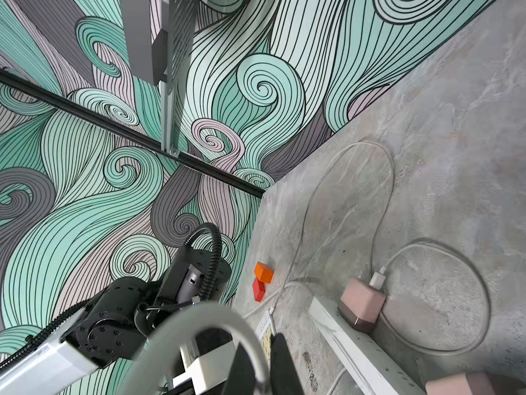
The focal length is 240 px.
(1) what's the in-plane offset to the white power strip from the tool tip's line
Use cm. Answer in JSON. Use signs: + is right and down.
Solution: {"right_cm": 9.2, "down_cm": 13.1}
(2) Distance the end effector must still advance to draw level with the white power strip in cm? Answer in JSON.
Solution: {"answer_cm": 9.1}
(3) Which way to the pink charger from the tool tip, left or right? Answer in JSON.
Solution: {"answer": "right"}
(4) If the hand keeps moving straight where it points, how far until the fingertips are level with the pink charger in cm? Answer in JSON.
Solution: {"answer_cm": 13.3}
